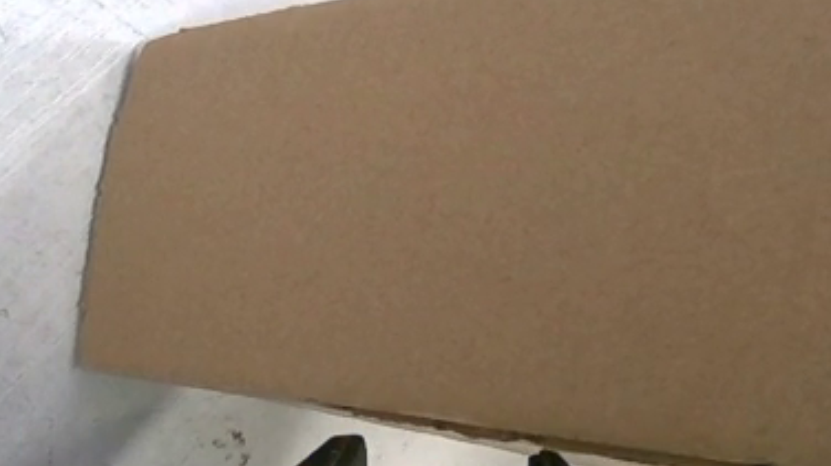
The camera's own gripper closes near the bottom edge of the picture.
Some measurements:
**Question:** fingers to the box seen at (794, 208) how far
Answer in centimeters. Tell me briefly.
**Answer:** 8.2 cm away.

